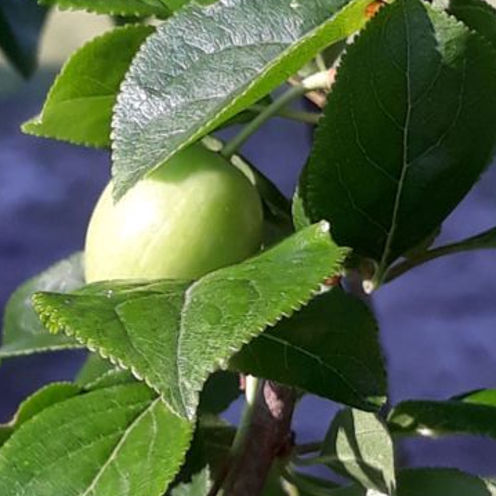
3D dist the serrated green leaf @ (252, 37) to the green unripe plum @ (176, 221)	3.3 cm.
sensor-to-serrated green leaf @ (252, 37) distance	29.2 cm.
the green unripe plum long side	2.8 cm.
